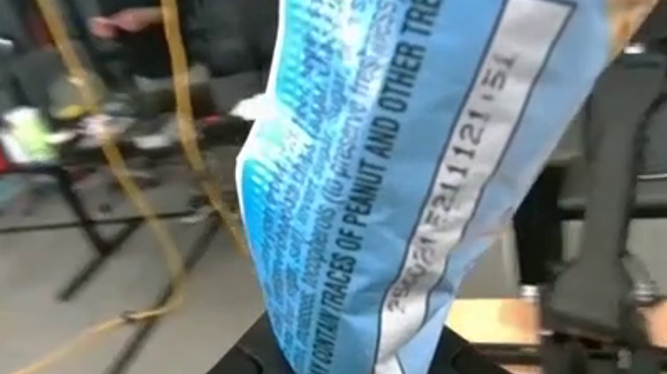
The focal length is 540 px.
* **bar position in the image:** (412,157)
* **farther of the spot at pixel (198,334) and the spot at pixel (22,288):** The spot at pixel (22,288)
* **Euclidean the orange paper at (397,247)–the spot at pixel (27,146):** Orange paper not found
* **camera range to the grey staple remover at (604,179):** Grey staple remover not found
